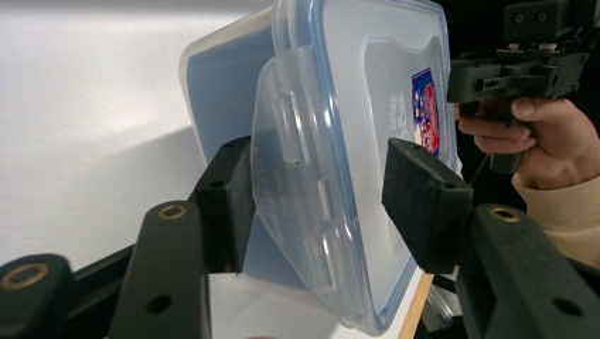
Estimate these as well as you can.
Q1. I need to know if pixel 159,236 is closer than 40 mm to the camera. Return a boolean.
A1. False

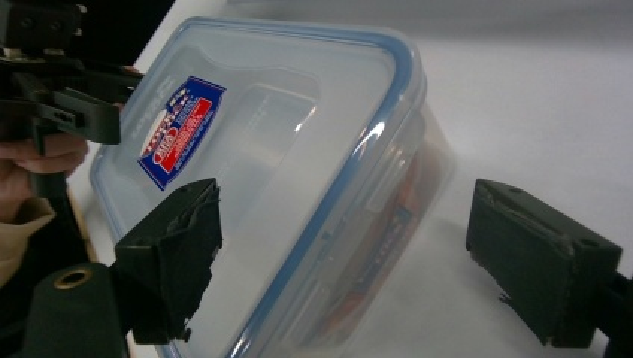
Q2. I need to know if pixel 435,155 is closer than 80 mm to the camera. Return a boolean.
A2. False

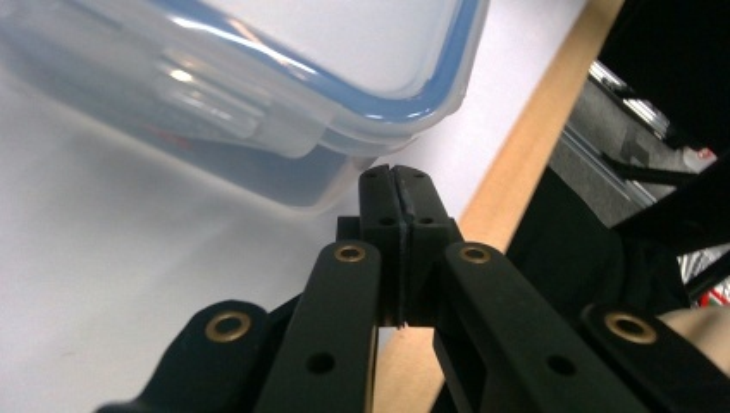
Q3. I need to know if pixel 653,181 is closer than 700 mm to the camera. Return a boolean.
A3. False

